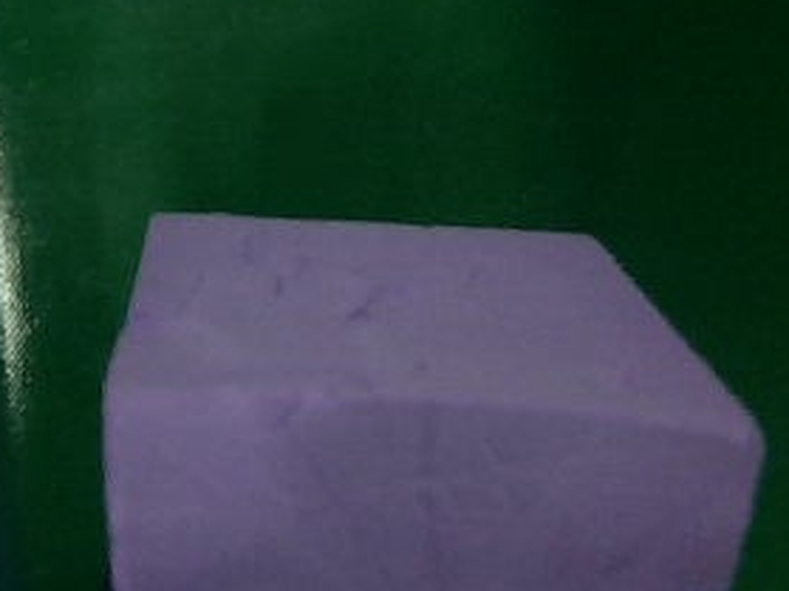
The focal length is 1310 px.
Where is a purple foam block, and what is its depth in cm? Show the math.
Pixel: (431, 484)
Opposite edges: (111, 518), (747, 518)
Span in the image = 747 - 111 = 636 px
Actual span ≈ 6.3 cm
Distance = focal length × actual span / span in the image = 1310 × 6.3 / 636 = 13.0 cm
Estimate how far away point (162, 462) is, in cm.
12.8
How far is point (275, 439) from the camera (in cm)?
12.7
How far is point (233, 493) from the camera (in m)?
0.129
